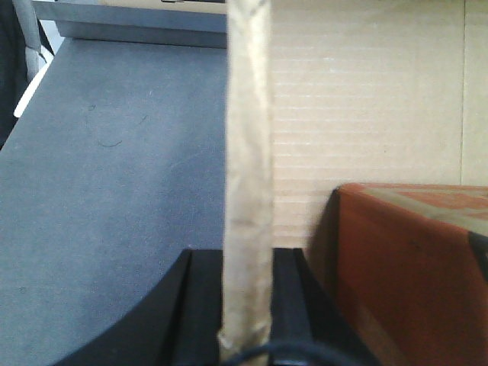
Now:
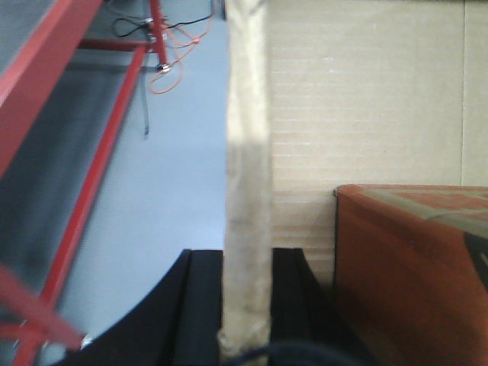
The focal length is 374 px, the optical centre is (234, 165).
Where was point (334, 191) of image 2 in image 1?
[335, 190]
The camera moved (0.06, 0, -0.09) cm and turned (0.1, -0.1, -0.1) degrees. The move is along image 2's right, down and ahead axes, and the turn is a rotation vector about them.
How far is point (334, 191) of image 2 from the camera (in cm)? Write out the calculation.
Same point in image 1: (335, 190)
Lens distortion: small
With the camera's turn undone = (335, 190) rotated by (-0.1, 0.1, 0.1) degrees = (336, 191)
Parallax in x = 336 − 334 = 2 px, too small to triangulate
Depth by eye ≈ 25.9 cm
